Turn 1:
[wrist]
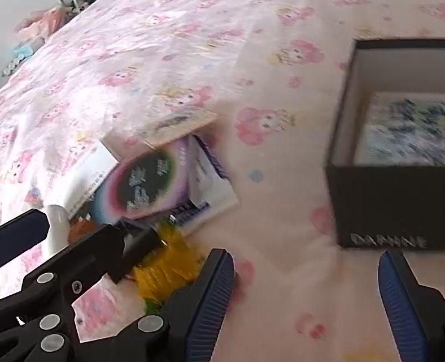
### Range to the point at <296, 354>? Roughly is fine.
26 cm

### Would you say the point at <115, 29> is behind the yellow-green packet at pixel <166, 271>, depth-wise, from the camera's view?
yes

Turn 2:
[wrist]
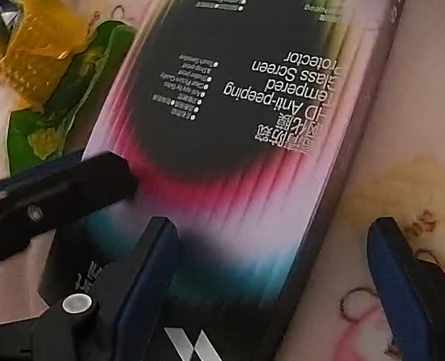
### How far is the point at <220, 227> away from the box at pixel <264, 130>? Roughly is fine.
3 cm

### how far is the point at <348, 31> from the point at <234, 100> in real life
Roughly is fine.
4 cm

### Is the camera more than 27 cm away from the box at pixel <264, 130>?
no

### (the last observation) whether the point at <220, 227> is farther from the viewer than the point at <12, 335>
yes

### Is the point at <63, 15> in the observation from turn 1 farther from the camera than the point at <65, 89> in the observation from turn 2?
yes

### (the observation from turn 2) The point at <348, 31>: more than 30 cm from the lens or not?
no

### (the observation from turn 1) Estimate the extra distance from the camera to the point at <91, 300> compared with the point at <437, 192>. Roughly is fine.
12 cm

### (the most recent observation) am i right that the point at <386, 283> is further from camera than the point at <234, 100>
no

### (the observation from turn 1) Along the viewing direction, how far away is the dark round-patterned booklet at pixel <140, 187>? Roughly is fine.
42 cm

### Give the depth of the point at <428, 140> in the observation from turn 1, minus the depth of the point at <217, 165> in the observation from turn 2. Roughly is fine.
20 cm

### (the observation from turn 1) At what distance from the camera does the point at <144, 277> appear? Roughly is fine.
33 cm

